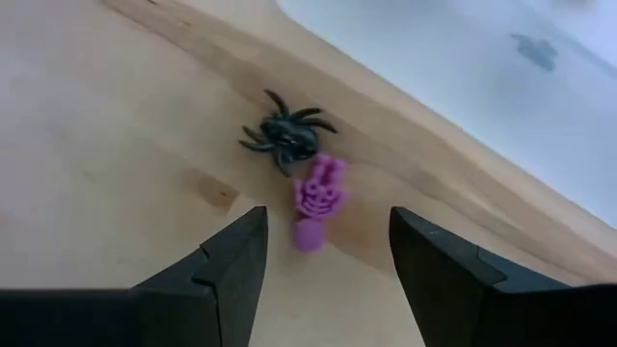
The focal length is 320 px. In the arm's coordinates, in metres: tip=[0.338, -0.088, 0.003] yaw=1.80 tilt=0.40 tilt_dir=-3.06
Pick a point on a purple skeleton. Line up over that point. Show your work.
Purple skeleton: pixel (315, 198)
Where the gripper would land: (333, 223)
Gap right in the picture ≈ -0.006 m
Gap up in the picture ≈ 0.009 m
Picture right, in the arm's axes = (cos(yaw), sin(yaw)) = (cos(1.80), sin(1.80)) = (-0.227, 0.974)
Picture up, in the arm's axes = (-sin(yaw), cos(yaw)) = (-0.974, -0.227)
Move = gap right × picture right + gap up × picture up = -0.006 × (-0.227, 0.974) + 0.009 × (-0.974, -0.227) = (-0.007, -0.008) m
Goal = tip + move = (0.338, -0.088) + (-0.007, -0.008) = (0.331, -0.096) m
Length of the move = √((-0.007)² + (-0.008)²) = 0.011 m
Lined up to begin with (within 0.02 m)? 0.011 < 0.02, so yes
